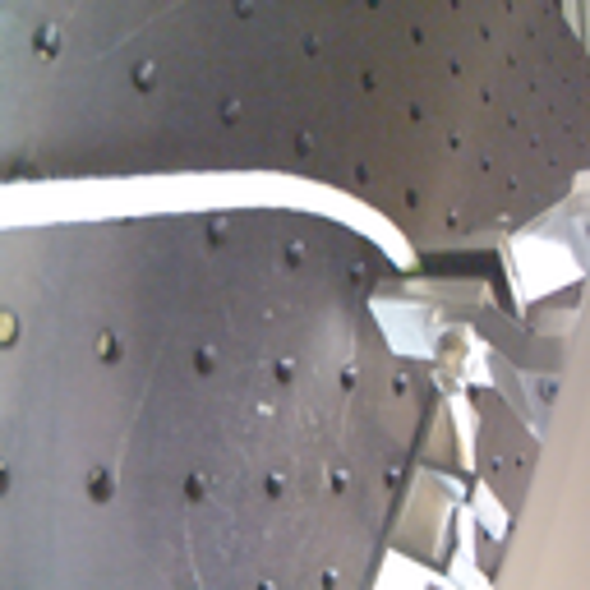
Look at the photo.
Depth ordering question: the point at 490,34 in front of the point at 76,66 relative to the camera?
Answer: No.
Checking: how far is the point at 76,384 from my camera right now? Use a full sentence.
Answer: The distance between the camera and the point at 76,384 comes out to 3.8 inches.
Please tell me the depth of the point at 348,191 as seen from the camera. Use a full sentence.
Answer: Along the camera's viewing axis, the point at 348,191 is 5.7 inches out.
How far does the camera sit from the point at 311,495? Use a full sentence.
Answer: Seen from the camera, the point at 311,495 lies at a depth of 5.3 inches.
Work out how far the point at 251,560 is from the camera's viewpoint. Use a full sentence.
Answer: The distance from the camera to the point at 251,560 is 4.8 inches.
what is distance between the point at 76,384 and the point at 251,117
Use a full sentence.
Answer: The point at 76,384 and the point at 251,117 are 2.6 inches apart.
